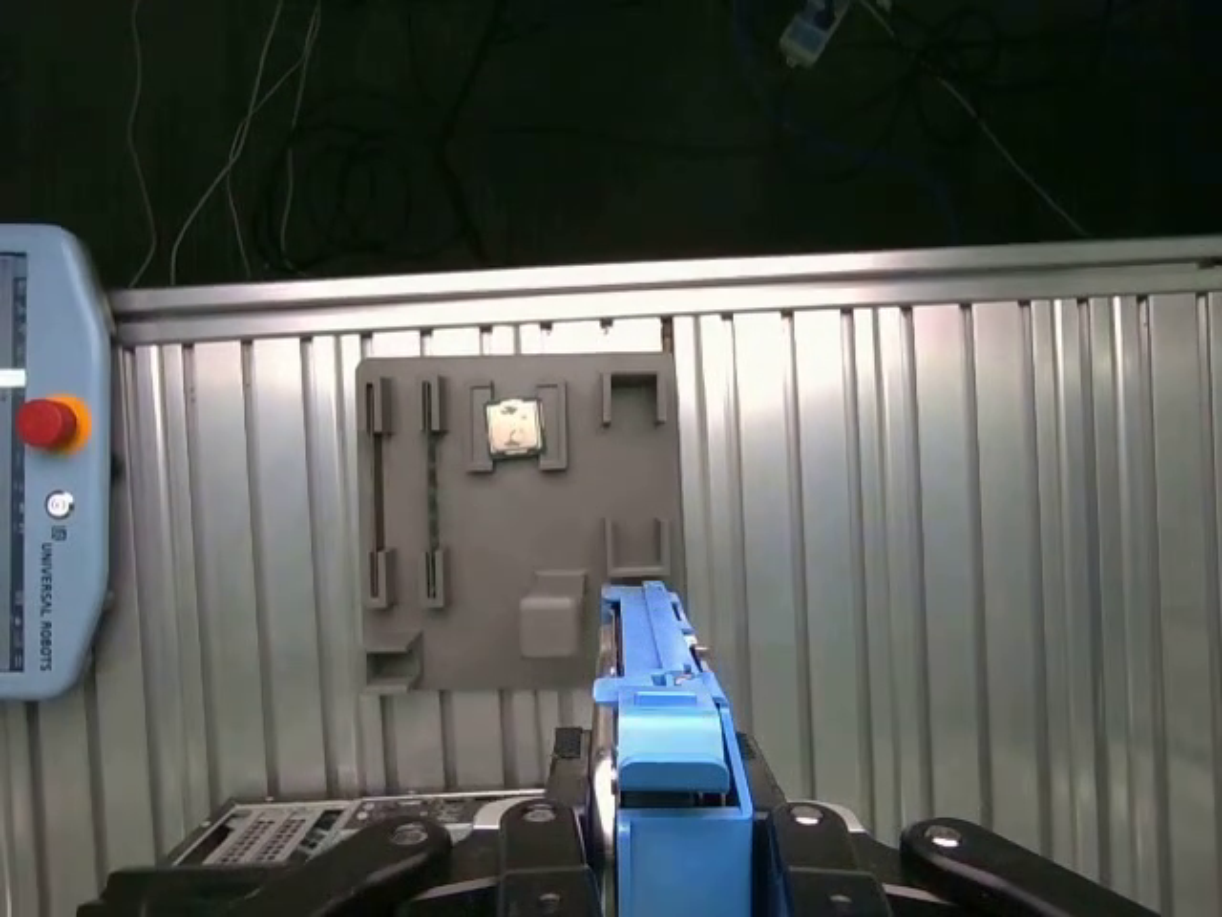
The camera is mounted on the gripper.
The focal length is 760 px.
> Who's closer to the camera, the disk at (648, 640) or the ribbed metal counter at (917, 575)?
Looks like the disk.
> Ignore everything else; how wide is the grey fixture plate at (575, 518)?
Looks like 20.6 cm.
